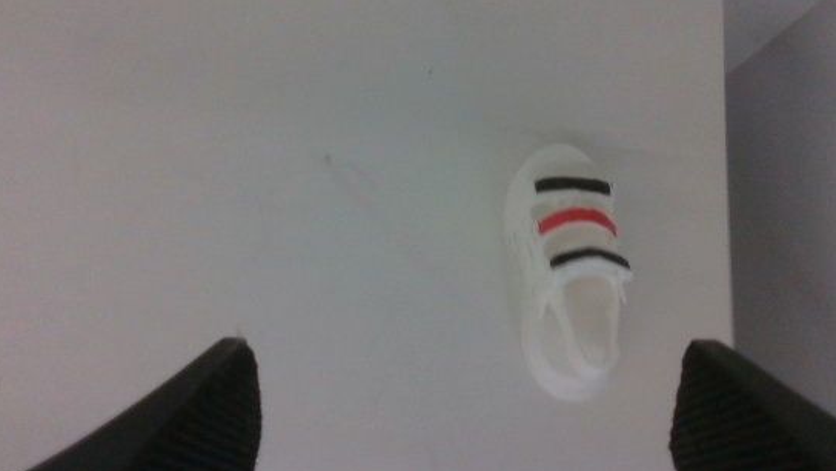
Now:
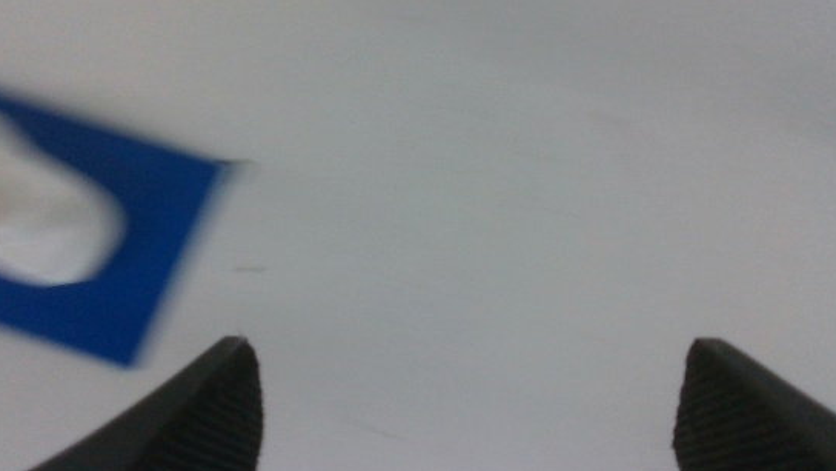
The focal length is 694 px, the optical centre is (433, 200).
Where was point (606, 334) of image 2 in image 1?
[379, 375]
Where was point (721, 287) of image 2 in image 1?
[477, 310]
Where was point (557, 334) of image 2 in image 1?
[333, 385]
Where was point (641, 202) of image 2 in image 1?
[398, 244]
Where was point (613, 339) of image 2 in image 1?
[386, 378]
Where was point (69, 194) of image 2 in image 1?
out of view
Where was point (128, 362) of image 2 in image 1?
out of view
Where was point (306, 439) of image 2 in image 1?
out of view
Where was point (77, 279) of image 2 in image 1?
out of view
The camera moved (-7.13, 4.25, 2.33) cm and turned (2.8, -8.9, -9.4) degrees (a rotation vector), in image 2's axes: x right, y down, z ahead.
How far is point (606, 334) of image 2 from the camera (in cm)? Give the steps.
In image 1: (379, 375)
Lens distortion: small
With the camera's turn undone = (379, 375) rotated by (-2.8, 8.9, 9.4) degrees = (456, 408)
Shift in x = 456 - 606 = -150 px
Pixels from centre = 456 - 433 = 23 px
Depth = (focal length × move right - pixels from centre × move ahead) / shift = (694 × (-7.13) - 23 × 2.33) / (-150) = (-4948.22 - 53.59) / (-150) = -5001.81 / (-150) = 33.3 cm
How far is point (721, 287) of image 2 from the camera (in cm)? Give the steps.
In image 1: (477, 310)
Lens distortion: small
With the camera's turn undone = (477, 310) rotated by (-2.8, 8.9, 9.4) degrees = (565, 362)
Shift in x = 565 - 721 = -156 px
Pixels from centre = 565 - 433 = 132 px
Depth = (focal length × move right - pixels from centre × move ahead) / shift = (694 × (-7.13) - 132 × 2.33) / (-156) = (-4948.22 - 307.56) / (-156) = -5255.78 / (-156) = 33.7 cm
